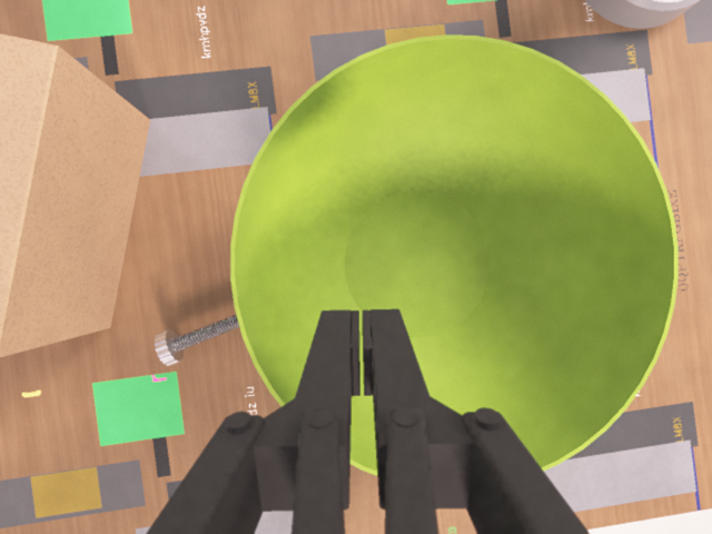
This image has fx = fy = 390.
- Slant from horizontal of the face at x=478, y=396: 55°
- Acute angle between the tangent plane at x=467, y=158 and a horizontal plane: 45°
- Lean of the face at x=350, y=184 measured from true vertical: 47°
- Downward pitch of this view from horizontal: 87°
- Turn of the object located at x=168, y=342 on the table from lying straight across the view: 21°
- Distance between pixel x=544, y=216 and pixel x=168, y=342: 8 inches
